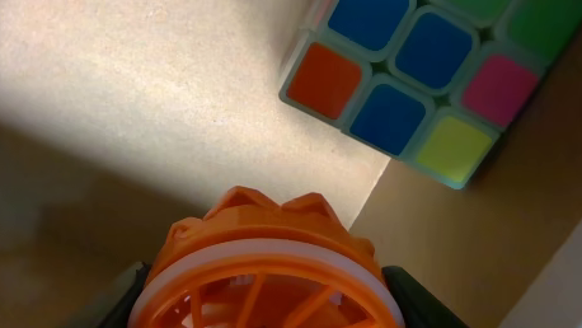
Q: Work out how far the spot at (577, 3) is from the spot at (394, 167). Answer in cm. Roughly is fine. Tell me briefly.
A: Roughly 8 cm.
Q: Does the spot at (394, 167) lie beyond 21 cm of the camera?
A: no
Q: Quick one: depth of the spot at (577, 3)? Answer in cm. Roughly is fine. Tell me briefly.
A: Around 10 cm.
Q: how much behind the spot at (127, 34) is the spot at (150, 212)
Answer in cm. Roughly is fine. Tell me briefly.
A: Something like 3 cm.
